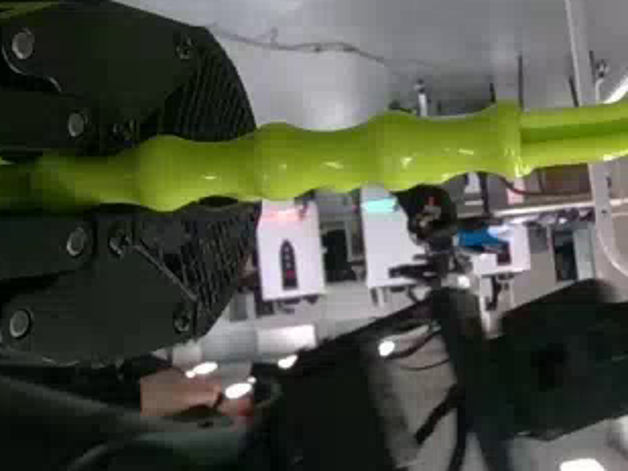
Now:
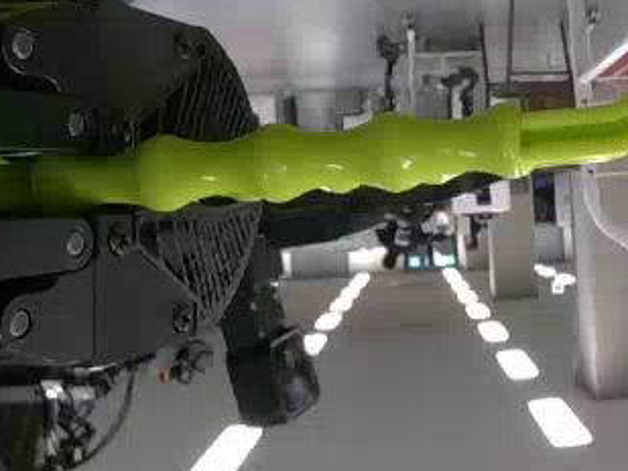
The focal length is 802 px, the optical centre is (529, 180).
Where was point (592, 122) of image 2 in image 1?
moved
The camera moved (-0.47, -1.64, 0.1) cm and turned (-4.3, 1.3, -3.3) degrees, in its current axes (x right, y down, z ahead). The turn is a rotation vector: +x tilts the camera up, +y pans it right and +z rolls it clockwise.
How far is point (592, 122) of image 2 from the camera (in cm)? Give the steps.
In image 1: it moved, so can't triangulate
Estimated depth ~ 15.0 cm
